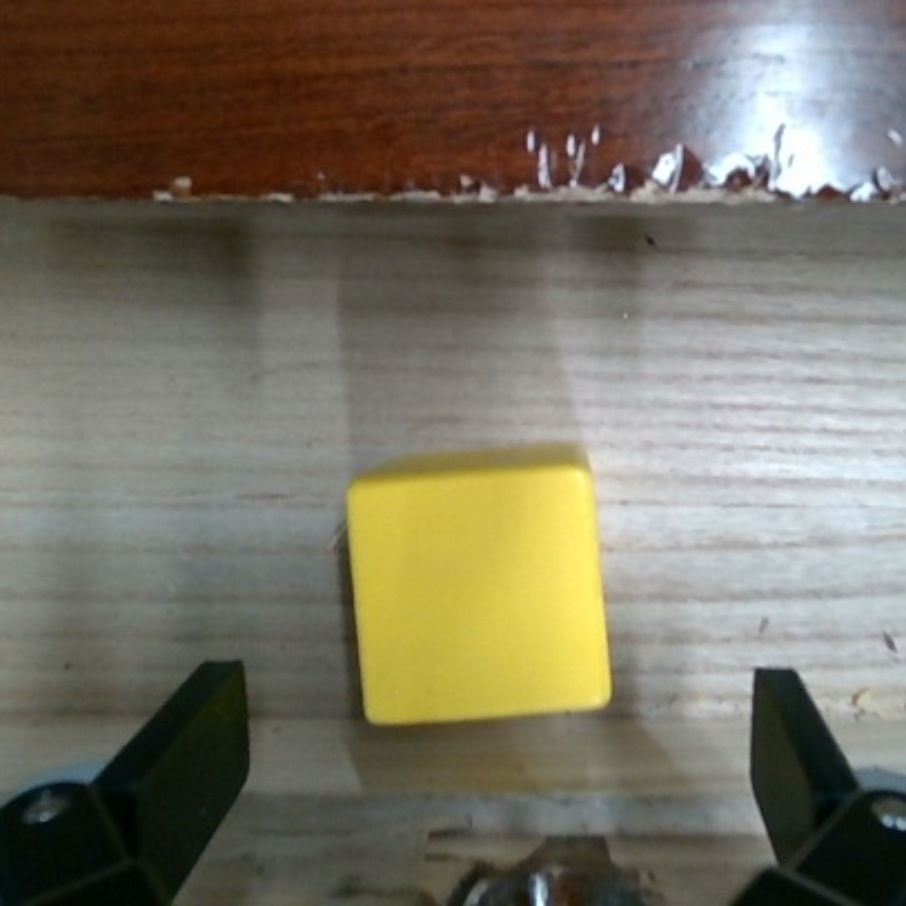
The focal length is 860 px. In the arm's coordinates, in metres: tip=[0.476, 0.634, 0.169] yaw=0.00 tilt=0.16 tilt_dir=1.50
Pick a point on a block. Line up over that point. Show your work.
Block: at (481, 593)
Where the gripper would land: (508, 680)
Gap right in the picture: about -0.005 m
Gap up in the picture: about 0.017 m
Picture right, in the arm's axes = (cos(yaw), sin(yaw)) = (cos(0.00), sin(0.00)) = (1.000, 0.000)
Picture up, in the arm's axes = (-sin(yaw), cos(yaw)) = (0.000, 1.000)
Move = gap right * picture right + gap up * picture up = -0.005 * (1.000, 0.000) + 0.017 * (0.000, 1.000) = (-0.005, 0.017) m
Target = tip + move = (0.476, 0.634) + (-0.005, 0.017) = (0.471, 0.651) m
Length of the move = sqrt((-0.005)^2 + 0.017^2) = 0.018 m
Lined up before the move (within 0.02 m)? 0.018 < 0.02, so yes
